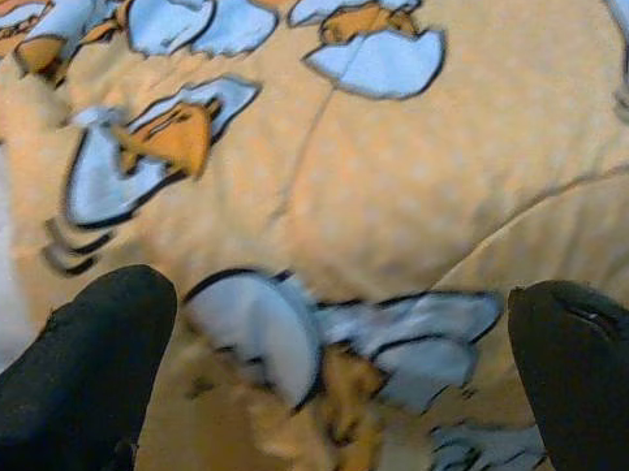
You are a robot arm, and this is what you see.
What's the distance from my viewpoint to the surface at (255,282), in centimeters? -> 35.4 cm from the camera.
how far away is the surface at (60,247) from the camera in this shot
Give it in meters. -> 0.341 m.
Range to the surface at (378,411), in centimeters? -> The depth is 42.5 cm.
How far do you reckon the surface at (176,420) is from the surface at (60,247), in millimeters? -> 154 mm
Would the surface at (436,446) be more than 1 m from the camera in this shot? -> nope
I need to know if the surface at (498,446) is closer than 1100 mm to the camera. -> yep
